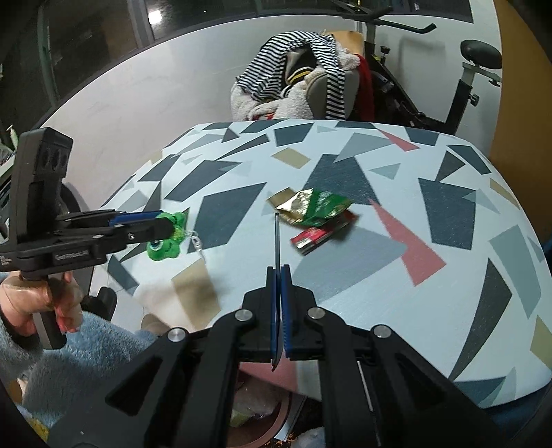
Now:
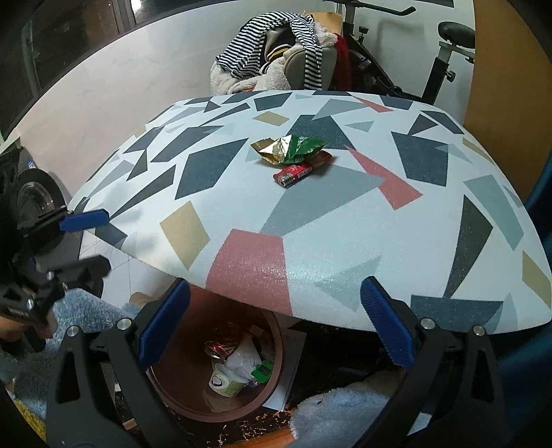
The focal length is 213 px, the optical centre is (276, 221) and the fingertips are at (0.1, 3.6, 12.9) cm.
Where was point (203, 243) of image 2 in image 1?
[215, 312]
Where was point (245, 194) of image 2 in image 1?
[260, 259]
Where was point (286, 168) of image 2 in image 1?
[305, 230]
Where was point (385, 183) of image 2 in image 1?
[409, 251]
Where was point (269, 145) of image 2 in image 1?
[288, 200]
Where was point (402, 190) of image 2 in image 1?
[425, 259]
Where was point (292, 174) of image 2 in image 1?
[311, 240]
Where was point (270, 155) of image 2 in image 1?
[288, 212]
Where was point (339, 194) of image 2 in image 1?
[359, 266]
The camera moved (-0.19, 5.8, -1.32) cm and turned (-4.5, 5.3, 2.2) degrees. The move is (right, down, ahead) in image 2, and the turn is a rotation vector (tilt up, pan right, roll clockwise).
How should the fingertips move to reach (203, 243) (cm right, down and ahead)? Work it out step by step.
In image 1: (215, 312)
Lens distortion: too large to triangulate
Depth by eye ≈ 21.6 cm
Right of the camera ≈ -7.7 cm
Down from the camera ≈ 2.4 cm
From the fingertips = (right, down, depth) - fingertips = (-7.7, 2.4, 21.6) - (0.1, 3.6, 12.9) = (-7.8, -1.2, 8.7) cm
Between the fingers? no
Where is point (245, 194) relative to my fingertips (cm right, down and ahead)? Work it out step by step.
In image 1: (260, 259)
Lens distortion: small
Corrected for the turn = (260, 259) rotated by (4.5, -5.3, -2.2) degrees = (241, 243)
Shift in y = 243 - 194 = 49 px
Pixels from centre = 243 - 221 = 22 px
Depth = (focal length × move down - pixels from centre × move ahead) / shift = (213 × 5.8 - 22 × (-1.32)) / 49 = (1235.4 - (-29.04)) / 49 = 1264.44 / 49 = 25.8 cm
Right of the camera = (x - centre x) × depth / focal length = (245 - 276) × 25.8 / 213 = -3.8 cm
Down from the camera = (y - centre y) × depth / focal length = (194 - 221) × 25.8 / 213 = -3.3 cm
From the fingertips = (right, down, depth) - fingertips = (-3.8, -3.3, 25.8) - (0.1, 3.6, 12.9) = (-3.9, -6.9, 12.9) cm
Between the fingers? no
